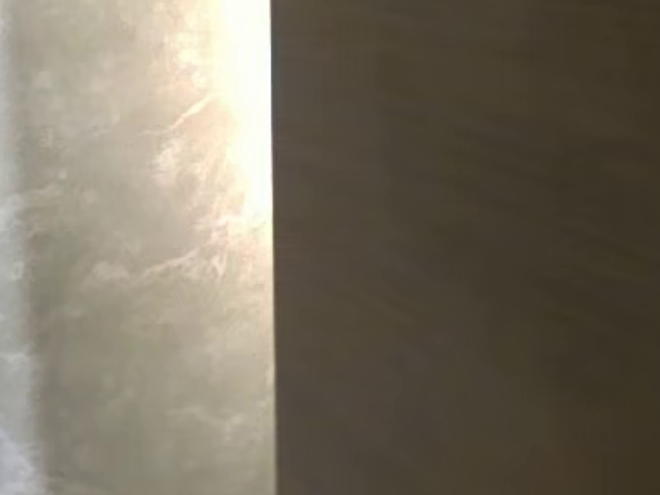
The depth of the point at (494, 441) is 36.3 centimeters.
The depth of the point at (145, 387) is 69.9 centimeters.
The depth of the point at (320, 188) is 44.0 centimeters.
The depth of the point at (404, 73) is 37.5 centimeters.
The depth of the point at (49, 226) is 63.3 centimeters.
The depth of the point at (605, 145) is 29.7 centimeters.
